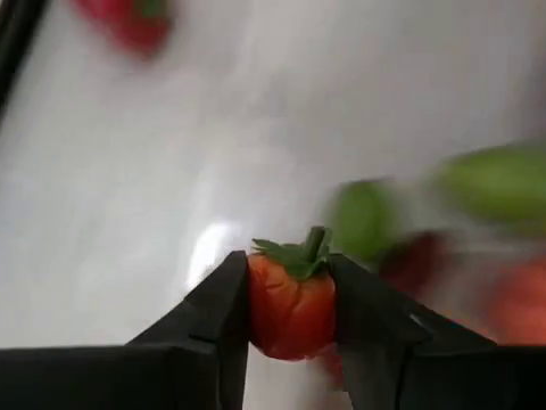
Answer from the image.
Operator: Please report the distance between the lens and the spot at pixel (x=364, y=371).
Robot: 0.076m
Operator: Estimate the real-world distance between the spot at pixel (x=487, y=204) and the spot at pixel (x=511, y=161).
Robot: 0.028m
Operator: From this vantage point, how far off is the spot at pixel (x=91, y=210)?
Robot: 0.248m
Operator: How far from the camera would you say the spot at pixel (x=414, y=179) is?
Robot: 0.252m
